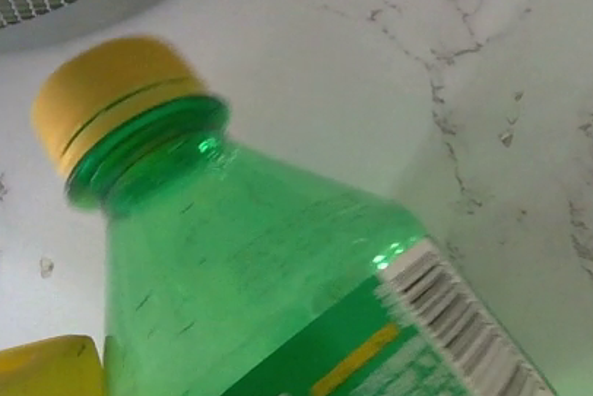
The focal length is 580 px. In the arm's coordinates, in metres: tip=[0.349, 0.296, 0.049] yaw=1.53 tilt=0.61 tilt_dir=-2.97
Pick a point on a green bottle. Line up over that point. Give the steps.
Green bottle: at (367, 385)
Where the gripper would land: (384, 370)
Offset right in the picture: about 0.002 m
Offset up in the picture: about 0.004 m
Picture right, in the arm's axes = (cos(yaw), sin(yaw)) = (cos(1.53), sin(1.53)) = (0.041, 0.999)
Picture up, in the arm's axes = (-sin(yaw), cos(yaw)) = (-0.999, 0.041)
Move = offset right * picture right + offset up * picture up = 0.002 * (0.041, 0.999) + 0.004 * (-0.999, 0.041) = (-0.004, 0.002) m
New position = tip + move = (0.349, 0.296) + (-0.004, 0.002) = (0.345, 0.298) m
Length of the move = sqrt((-0.004)^2 + 0.002^2) = 0.004 m
Already lined up (within 0.02 m)? 0.004 < 0.02, so yes
